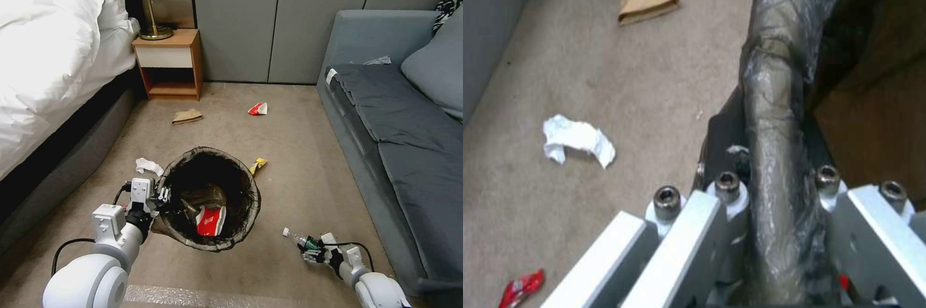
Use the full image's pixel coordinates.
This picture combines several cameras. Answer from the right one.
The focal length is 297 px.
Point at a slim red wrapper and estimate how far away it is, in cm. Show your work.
Location: (519, 293)
Endpoints: (508, 284), (522, 301)
Span in the image = sqrt((522 - 508)^2 + (301 - 284)^2) = 22 px
Physical span ≈ 3.5 cm
Distance from the camera = focal length * physical span / span in the image = 297 * 3.5 / 22 = 47.2 cm
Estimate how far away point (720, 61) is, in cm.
84.1
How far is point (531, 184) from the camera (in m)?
0.59
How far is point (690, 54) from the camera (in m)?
0.85
